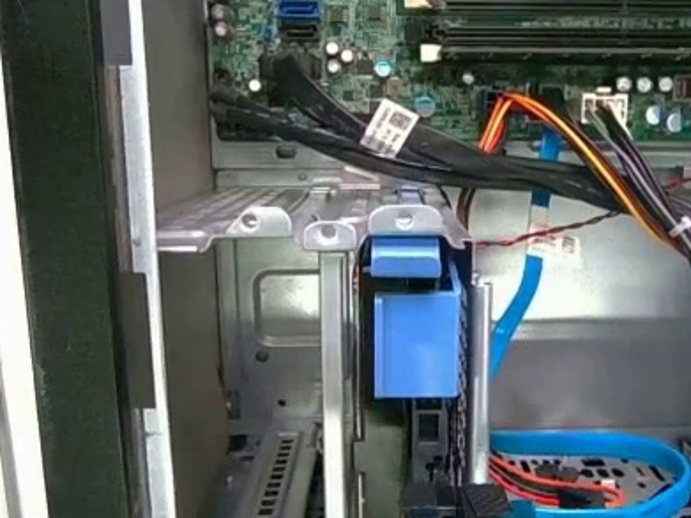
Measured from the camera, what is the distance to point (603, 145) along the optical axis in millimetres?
262

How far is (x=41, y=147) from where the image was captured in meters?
0.149

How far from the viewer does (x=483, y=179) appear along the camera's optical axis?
0.245 metres

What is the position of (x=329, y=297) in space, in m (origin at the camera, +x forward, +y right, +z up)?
(0.173, -0.004, -0.009)

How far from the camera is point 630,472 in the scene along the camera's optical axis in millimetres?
315

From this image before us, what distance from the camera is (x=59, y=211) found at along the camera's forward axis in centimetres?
15.2

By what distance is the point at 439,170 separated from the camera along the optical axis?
24.2cm

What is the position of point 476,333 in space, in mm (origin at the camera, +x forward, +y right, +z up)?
(180, 34, -19)

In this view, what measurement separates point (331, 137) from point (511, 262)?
0.125 meters

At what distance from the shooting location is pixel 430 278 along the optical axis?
0.173 meters

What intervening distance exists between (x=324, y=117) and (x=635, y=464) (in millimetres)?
219

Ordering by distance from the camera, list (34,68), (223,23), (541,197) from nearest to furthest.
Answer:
(34,68)
(541,197)
(223,23)

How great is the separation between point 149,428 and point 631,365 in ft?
0.813

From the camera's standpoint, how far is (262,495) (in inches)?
10.88

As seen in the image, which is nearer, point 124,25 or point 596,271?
point 124,25

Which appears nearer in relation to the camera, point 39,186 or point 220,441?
point 39,186

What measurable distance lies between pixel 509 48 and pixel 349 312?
151 mm
